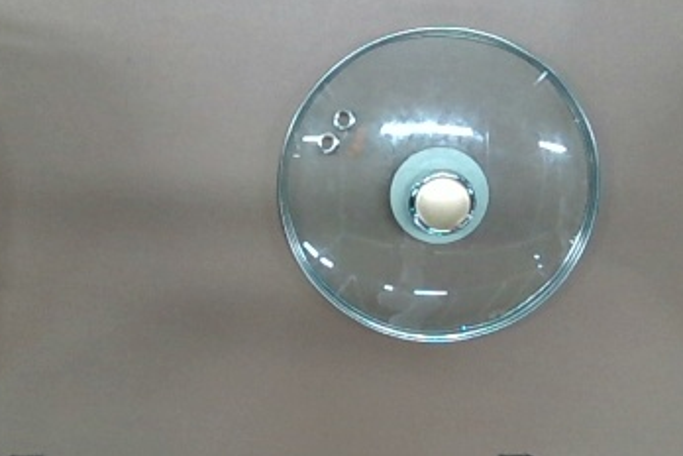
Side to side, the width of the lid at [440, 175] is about 9.4 in.
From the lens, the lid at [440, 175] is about 21.2 in away.
